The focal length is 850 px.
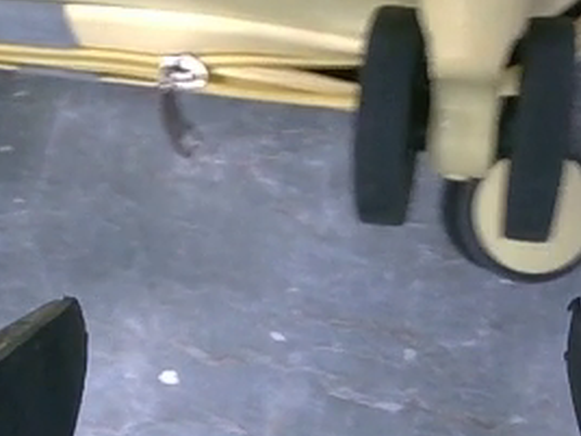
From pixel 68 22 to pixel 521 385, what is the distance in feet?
0.77

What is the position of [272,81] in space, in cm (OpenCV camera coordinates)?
(-0.6, -4.3, 27.0)

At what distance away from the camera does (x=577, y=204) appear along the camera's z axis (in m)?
0.31

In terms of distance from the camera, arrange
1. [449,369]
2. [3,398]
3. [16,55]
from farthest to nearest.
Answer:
[449,369] → [16,55] → [3,398]

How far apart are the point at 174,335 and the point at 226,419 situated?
0.04 m

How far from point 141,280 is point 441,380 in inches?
5.69

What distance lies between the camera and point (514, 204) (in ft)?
0.61

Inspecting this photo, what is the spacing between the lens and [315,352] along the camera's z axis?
1.246ft

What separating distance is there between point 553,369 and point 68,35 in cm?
23.6

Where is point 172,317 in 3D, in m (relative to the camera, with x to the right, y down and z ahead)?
(-0.054, 0.046, 0.395)

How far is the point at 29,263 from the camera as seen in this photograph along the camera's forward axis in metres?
0.41

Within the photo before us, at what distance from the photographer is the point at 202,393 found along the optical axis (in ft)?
1.28

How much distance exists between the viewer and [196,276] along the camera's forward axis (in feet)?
1.29

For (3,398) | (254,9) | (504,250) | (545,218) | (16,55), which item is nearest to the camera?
(3,398)

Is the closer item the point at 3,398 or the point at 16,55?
the point at 3,398

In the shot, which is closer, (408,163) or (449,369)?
(408,163)

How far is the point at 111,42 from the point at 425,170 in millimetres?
157

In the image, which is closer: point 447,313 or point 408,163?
point 408,163

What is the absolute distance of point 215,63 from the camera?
268 mm

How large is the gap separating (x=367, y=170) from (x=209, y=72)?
0.10m

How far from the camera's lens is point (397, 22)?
191 millimetres

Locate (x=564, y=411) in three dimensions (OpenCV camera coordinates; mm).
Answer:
(117, 82, 355)

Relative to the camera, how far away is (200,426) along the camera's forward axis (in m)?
0.39
